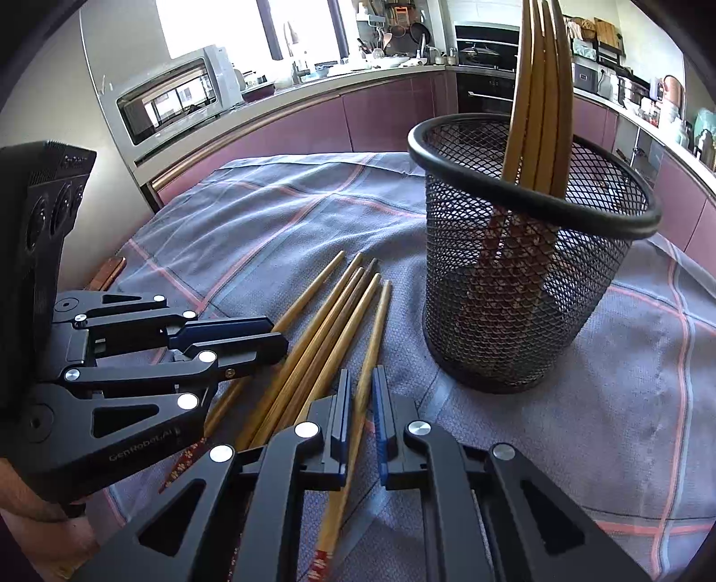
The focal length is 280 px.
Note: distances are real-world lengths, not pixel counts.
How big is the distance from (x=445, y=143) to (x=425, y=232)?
0.09 metres

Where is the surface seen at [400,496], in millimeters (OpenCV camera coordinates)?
(16, 75, 91)

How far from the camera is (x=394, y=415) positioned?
8.8 cm

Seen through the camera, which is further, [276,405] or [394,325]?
[394,325]

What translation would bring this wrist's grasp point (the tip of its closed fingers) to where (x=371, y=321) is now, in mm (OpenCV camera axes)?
(5, -30, 18)

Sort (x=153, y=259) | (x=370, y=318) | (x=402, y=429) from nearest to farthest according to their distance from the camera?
(x=402, y=429), (x=370, y=318), (x=153, y=259)

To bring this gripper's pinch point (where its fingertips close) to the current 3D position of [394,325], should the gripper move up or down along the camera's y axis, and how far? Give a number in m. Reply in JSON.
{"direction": "up", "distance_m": 0.028}

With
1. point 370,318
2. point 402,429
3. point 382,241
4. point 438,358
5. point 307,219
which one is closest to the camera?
point 402,429

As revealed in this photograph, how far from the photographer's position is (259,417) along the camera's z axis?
119mm

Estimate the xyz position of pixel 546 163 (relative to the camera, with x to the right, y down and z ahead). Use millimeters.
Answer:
(74, -58, 79)

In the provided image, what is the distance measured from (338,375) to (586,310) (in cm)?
11.0

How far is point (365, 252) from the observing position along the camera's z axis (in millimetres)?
179

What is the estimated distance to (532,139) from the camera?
0.260ft

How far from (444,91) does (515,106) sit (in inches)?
88.07

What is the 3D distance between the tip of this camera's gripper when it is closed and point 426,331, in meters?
0.04

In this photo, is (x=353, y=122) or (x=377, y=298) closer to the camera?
(x=377, y=298)

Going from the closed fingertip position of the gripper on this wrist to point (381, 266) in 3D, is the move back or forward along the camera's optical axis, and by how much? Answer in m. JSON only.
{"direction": "forward", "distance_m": 0.043}

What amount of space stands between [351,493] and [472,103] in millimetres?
2327

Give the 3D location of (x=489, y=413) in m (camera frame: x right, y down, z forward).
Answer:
(0.057, 0.046, 0.105)

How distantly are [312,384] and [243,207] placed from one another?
0.22m

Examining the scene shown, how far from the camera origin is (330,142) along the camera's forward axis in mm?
831

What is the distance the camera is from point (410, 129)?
1.31 m

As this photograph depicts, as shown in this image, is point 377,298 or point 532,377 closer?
point 532,377

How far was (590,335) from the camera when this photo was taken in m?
0.11

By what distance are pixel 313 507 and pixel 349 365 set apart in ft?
0.23

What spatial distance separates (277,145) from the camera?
25.62 inches

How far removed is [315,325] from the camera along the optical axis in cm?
14.8
